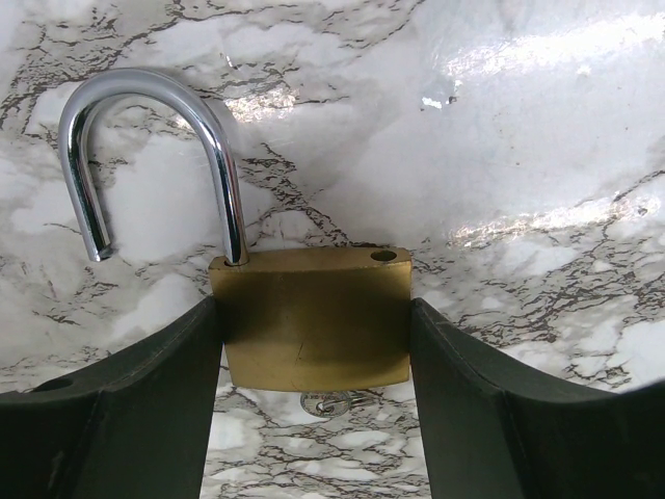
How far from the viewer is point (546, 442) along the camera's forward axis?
5.3 centimetres

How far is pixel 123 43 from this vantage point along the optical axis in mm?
119

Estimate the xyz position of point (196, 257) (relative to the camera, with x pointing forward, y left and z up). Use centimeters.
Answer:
(14.6, 5.0, -0.1)

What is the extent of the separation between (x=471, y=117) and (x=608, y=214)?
0.202ft

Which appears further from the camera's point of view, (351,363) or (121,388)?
(351,363)

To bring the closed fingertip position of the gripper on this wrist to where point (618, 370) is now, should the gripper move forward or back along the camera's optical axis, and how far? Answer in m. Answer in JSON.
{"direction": "forward", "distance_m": 0.019}

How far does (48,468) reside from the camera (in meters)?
0.057

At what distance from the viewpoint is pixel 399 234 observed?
0.470 ft

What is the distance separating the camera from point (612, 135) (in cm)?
13.0

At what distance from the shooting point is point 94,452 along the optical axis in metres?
0.064

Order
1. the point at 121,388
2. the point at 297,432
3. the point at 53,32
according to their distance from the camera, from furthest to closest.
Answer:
the point at 297,432 → the point at 53,32 → the point at 121,388

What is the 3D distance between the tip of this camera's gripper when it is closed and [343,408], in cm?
5.4

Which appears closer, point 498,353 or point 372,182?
point 498,353

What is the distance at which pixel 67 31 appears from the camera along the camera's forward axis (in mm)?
117

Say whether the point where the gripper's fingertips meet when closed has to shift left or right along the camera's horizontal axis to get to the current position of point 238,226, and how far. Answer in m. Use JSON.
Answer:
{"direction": "left", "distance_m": 0.026}

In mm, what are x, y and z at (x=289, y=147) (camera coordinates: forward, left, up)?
(131, 15, 35)

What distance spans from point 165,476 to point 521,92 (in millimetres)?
142

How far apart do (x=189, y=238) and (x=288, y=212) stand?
3.6cm

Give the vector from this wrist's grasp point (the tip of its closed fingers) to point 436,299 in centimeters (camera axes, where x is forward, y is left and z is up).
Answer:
(0.5, -4.5, 0.2)

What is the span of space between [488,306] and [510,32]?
9.3cm

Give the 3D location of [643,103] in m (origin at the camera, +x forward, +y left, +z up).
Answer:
(0.126, -0.097, 0.047)

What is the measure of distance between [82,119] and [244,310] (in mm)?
78

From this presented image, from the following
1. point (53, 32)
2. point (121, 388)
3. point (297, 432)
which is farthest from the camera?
point (297, 432)

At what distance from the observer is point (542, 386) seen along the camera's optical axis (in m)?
0.070

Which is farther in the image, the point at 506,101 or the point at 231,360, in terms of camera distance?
the point at 231,360

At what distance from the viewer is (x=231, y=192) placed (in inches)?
5.19

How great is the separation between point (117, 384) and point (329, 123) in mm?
93
